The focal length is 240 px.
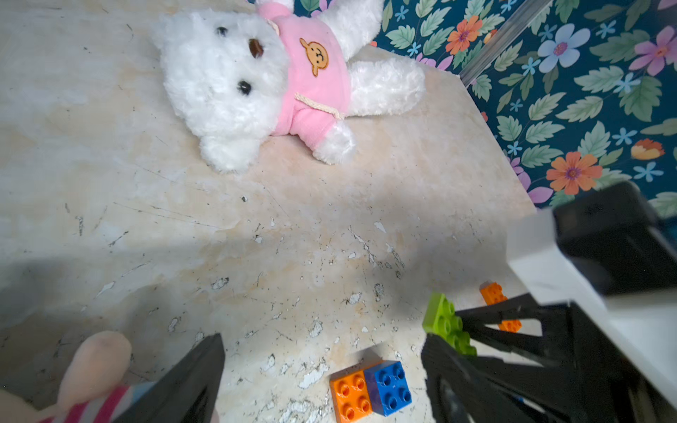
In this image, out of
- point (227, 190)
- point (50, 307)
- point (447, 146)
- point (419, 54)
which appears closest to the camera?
point (50, 307)

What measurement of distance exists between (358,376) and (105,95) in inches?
14.42

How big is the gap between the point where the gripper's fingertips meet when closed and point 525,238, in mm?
90

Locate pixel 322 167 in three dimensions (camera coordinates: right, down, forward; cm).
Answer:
(-0.7, -5.9, 32.4)

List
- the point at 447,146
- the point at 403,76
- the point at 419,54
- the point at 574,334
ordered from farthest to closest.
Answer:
the point at 419,54 > the point at 447,146 > the point at 403,76 > the point at 574,334

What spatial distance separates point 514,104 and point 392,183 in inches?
21.37

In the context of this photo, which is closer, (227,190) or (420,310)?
(227,190)

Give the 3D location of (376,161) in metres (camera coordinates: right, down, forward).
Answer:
(0.078, -0.077, 0.376)

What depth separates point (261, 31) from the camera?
0.20 meters

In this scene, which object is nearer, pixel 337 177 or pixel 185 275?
pixel 185 275

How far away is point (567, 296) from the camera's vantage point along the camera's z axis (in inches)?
3.57

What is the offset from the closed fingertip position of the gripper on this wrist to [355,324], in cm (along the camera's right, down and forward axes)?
(3.1, 6.0, 15.6)

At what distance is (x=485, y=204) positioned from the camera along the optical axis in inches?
18.07

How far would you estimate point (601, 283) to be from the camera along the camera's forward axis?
0.274ft

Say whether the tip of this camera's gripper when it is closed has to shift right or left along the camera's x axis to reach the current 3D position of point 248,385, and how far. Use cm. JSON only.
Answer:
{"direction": "left", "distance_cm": 6.4}

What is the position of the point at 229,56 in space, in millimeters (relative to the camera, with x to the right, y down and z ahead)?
(-84, -128, 205)

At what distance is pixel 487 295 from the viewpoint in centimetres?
34.2

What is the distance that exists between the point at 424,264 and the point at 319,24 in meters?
0.32

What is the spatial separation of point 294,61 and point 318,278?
22.1 cm

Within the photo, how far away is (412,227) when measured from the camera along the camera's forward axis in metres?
0.35

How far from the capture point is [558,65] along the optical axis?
0.56 m

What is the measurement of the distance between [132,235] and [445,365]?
0.803 ft

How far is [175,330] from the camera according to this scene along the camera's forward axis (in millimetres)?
189

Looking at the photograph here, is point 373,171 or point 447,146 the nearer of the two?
point 373,171

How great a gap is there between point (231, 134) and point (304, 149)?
109 mm

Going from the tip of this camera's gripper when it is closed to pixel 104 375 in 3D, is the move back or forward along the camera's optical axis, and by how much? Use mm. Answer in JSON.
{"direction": "forward", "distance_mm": 30}

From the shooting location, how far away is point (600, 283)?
84 millimetres
